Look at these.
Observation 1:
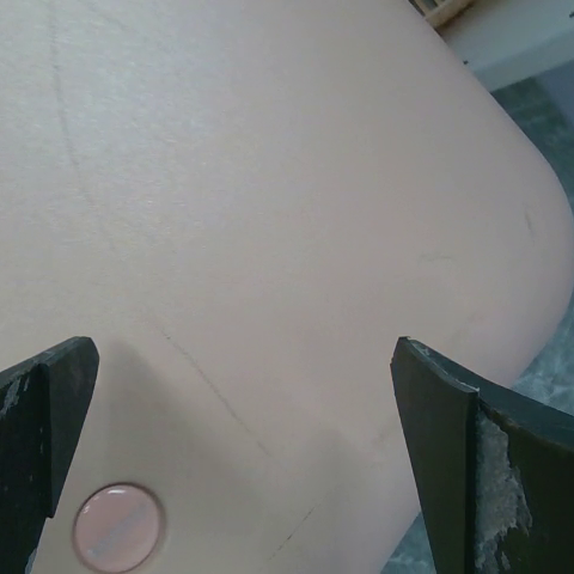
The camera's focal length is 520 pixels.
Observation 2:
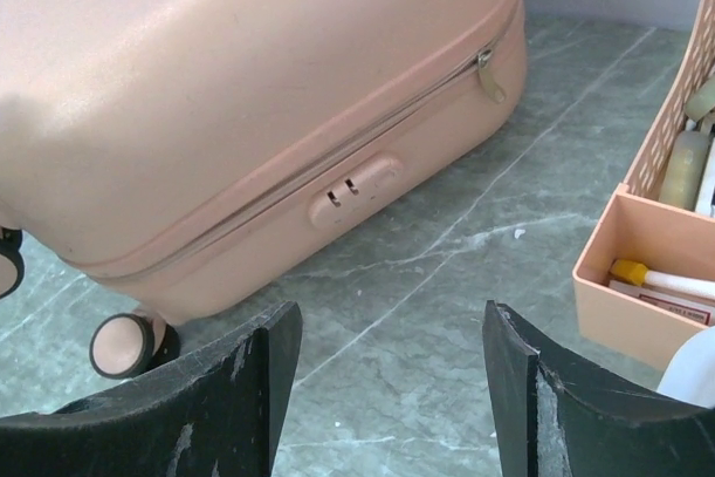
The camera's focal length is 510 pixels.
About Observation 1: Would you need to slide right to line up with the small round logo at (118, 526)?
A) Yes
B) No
B
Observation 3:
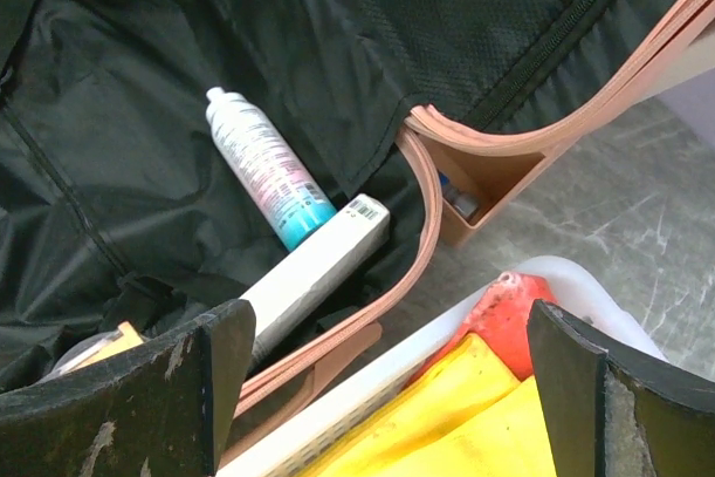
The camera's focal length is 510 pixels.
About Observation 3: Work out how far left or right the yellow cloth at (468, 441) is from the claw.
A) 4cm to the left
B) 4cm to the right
B
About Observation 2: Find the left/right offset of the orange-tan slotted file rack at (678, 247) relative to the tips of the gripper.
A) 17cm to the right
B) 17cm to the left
A
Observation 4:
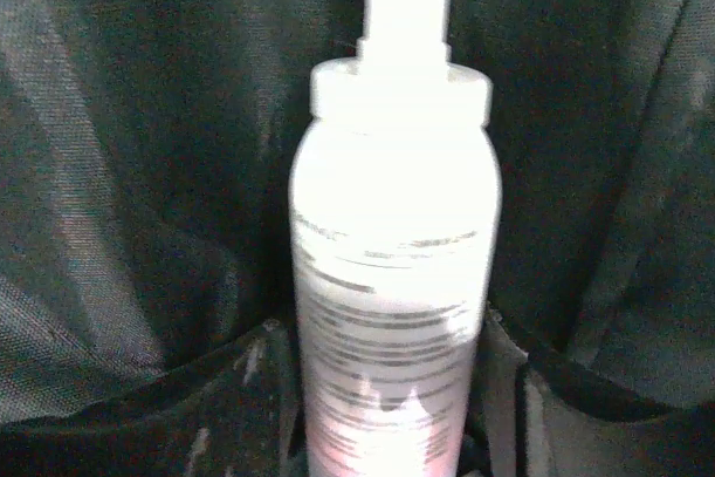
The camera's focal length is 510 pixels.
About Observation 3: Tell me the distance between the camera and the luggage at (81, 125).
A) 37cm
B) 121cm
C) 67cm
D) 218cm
A
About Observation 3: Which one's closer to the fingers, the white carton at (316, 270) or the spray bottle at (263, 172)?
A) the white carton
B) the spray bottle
A
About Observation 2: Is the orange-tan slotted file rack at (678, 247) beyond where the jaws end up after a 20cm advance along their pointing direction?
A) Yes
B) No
B
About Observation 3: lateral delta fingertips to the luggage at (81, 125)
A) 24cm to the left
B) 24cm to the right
A
